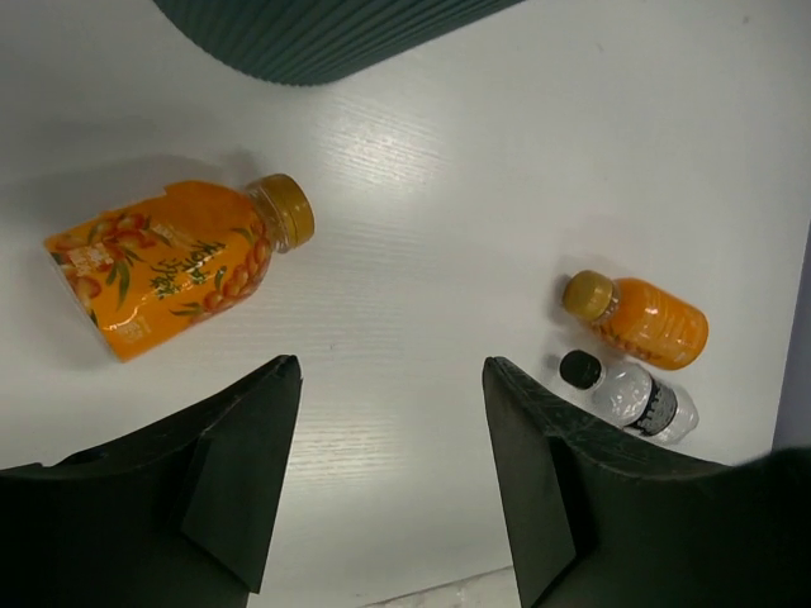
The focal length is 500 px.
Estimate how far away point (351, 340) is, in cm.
32.5
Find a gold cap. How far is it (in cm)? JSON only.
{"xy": [589, 290], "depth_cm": 39.7}
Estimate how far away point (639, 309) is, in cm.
39.1
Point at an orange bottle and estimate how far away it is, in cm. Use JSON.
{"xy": [638, 317], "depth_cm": 39.1}
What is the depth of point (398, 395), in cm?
34.8
